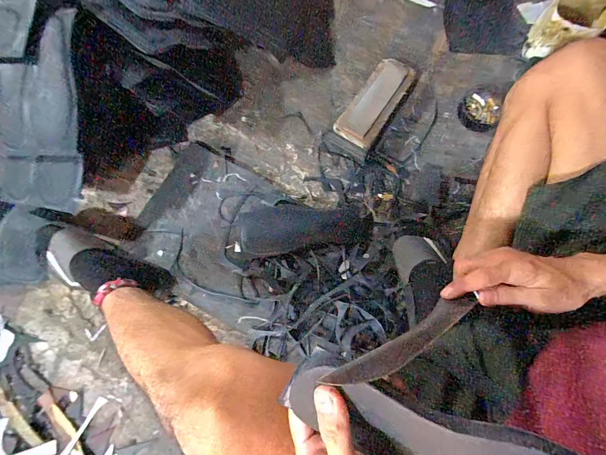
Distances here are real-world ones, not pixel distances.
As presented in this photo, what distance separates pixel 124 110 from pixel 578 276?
798mm

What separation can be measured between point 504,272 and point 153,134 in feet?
2.299

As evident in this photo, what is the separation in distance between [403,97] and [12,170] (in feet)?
2.605

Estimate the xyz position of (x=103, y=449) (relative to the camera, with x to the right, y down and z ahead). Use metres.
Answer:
(-0.370, 0.413, 0.578)

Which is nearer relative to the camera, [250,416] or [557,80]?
[250,416]

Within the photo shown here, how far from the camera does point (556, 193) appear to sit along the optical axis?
0.414 metres

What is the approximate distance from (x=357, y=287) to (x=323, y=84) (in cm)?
47.8

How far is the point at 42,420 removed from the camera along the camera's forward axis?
0.584 m

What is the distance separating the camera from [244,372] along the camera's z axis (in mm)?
277

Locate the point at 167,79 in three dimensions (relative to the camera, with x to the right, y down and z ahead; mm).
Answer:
(-279, -304, 640)

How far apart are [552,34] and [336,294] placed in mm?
715

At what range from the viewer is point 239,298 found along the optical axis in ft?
1.985

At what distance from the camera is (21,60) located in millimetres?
540

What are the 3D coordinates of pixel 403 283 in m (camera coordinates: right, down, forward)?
(0.187, 0.104, 0.579)

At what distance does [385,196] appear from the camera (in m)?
0.667

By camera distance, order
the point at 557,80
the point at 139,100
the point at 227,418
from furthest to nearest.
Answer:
the point at 139,100
the point at 557,80
the point at 227,418

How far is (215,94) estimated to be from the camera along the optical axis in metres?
0.682

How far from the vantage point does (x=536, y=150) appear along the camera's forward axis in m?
0.419

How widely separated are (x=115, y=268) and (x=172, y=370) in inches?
15.02

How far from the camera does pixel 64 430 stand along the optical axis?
0.584 m

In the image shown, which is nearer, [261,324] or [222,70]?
[261,324]

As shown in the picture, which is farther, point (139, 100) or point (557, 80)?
point (139, 100)

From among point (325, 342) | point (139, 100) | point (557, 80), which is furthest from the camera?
point (139, 100)
